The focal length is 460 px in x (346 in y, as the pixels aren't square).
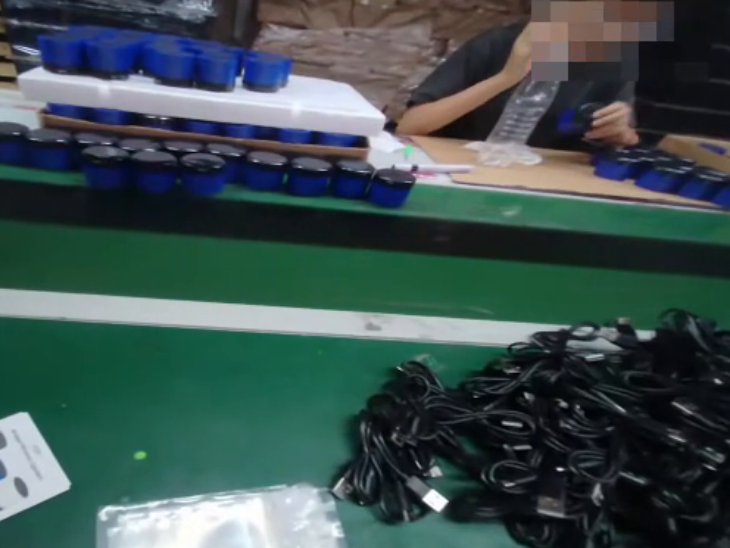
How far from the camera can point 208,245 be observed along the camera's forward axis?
2.372 feet

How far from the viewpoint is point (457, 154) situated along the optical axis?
98.8 centimetres

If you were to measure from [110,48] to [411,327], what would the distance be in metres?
0.642

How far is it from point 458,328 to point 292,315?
0.162 m

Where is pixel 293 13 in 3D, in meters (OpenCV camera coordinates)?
(-0.418, -1.899, 2.688)

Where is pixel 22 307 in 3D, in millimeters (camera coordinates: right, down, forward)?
(-262, 32, 305)

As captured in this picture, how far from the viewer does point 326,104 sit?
72.5 centimetres

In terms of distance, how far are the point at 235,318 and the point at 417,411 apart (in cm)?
17.4

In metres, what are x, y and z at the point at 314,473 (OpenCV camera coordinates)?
(-0.032, 0.171, 0.286)

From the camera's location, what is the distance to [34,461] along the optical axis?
0.756ft

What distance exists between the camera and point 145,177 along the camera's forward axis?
1.902ft

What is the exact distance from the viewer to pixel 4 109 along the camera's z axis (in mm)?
672

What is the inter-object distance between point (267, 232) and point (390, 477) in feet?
1.897

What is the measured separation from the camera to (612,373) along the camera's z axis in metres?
0.404

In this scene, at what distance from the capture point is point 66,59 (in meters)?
0.581

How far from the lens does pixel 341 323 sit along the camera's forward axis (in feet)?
1.400
